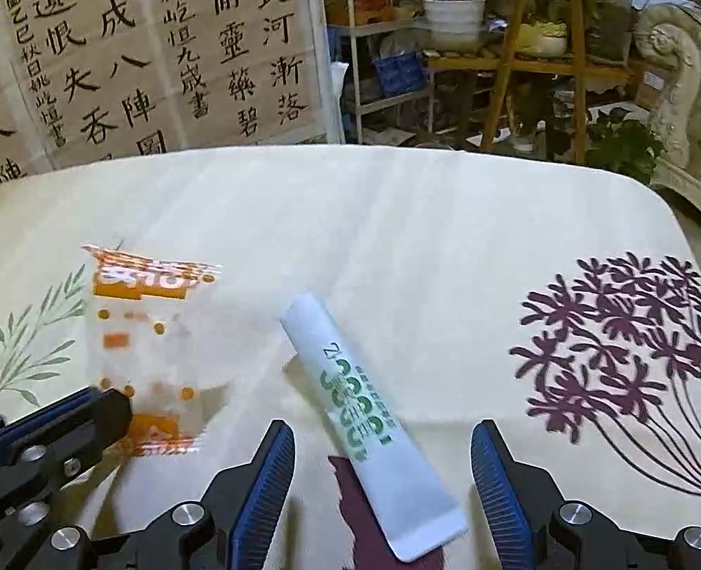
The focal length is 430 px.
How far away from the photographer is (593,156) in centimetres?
106.2

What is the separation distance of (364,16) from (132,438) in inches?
47.33

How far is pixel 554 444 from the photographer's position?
12.1 cm

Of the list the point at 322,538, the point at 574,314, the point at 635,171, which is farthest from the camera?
the point at 635,171

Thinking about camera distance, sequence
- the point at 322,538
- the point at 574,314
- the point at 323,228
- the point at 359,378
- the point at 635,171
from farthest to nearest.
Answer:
the point at 635,171 → the point at 323,228 → the point at 574,314 → the point at 359,378 → the point at 322,538

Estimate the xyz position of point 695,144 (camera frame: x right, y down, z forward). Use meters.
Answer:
(1.050, -0.472, 0.973)

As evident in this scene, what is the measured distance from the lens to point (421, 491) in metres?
0.115

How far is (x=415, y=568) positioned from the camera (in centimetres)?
10.2

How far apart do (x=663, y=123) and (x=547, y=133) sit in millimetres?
459

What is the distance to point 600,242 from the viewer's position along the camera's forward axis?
0.618 ft

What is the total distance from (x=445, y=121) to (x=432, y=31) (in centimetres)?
46.5

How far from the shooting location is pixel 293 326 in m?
0.150

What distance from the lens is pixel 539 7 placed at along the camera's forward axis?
84.1 cm

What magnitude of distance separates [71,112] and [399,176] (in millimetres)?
766

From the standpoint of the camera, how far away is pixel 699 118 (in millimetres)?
924

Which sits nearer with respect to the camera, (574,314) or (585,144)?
(574,314)

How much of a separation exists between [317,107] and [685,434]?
96.1 cm

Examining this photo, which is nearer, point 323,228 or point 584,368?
point 584,368

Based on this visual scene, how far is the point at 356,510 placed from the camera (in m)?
0.117

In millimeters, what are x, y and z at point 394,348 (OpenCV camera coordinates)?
(16, 24, 159)

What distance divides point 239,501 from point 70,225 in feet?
0.918

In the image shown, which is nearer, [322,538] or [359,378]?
[322,538]

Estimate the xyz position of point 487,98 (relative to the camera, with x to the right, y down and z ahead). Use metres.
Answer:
(0.389, -0.554, 1.142)
